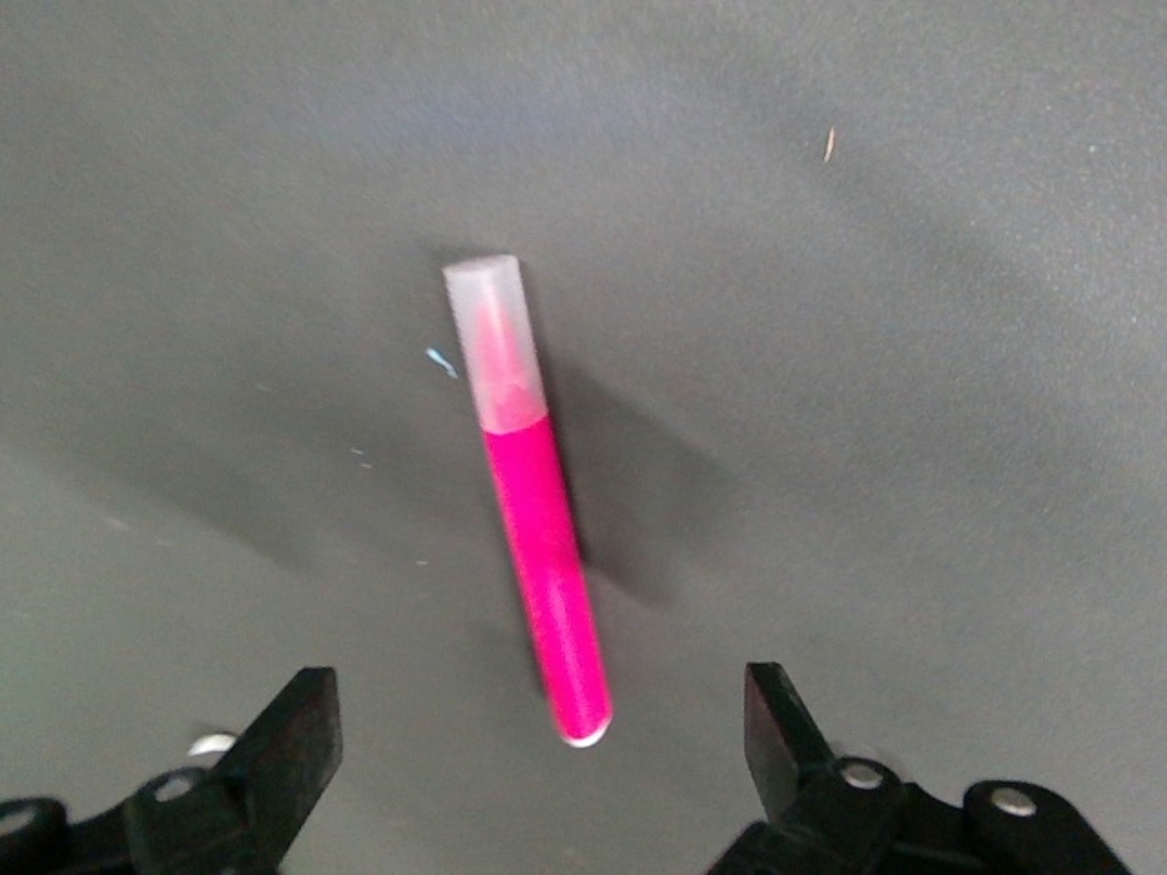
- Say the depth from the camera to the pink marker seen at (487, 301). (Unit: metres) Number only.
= 0.148
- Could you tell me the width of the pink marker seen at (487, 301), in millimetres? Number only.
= 16
